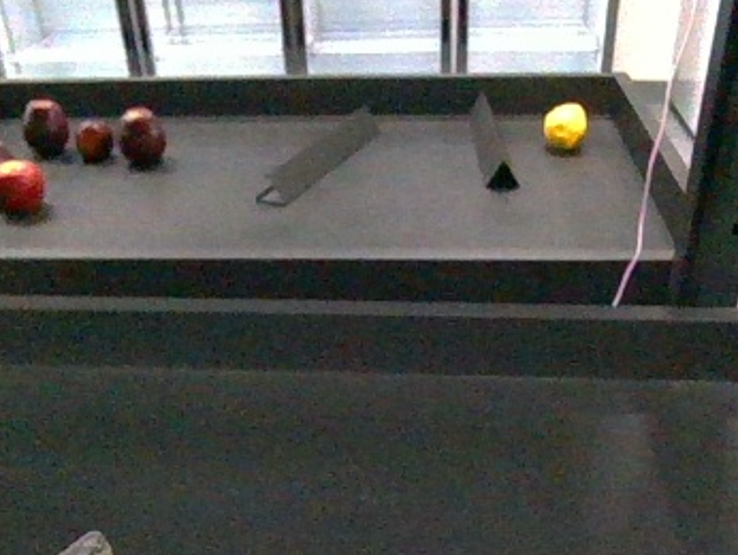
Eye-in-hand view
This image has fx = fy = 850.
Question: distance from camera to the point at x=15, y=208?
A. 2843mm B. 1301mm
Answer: B

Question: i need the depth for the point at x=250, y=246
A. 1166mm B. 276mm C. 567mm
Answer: A

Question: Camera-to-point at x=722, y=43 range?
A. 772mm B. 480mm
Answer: A

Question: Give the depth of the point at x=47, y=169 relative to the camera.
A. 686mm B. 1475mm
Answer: B

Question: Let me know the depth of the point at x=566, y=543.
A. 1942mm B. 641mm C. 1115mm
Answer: B

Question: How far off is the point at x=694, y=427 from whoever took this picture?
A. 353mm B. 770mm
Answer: B

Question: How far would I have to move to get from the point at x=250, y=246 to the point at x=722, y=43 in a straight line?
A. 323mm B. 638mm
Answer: B

